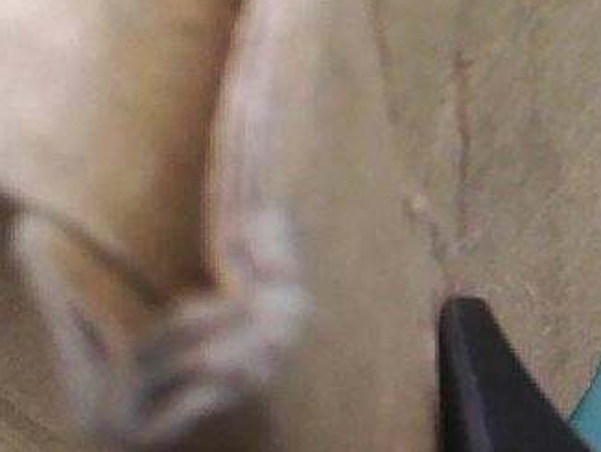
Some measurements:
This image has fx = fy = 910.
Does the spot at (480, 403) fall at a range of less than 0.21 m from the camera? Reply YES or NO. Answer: YES
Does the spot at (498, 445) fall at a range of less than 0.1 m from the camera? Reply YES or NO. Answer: YES
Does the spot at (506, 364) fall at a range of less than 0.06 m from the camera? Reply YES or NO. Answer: NO
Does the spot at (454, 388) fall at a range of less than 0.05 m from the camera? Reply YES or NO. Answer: NO
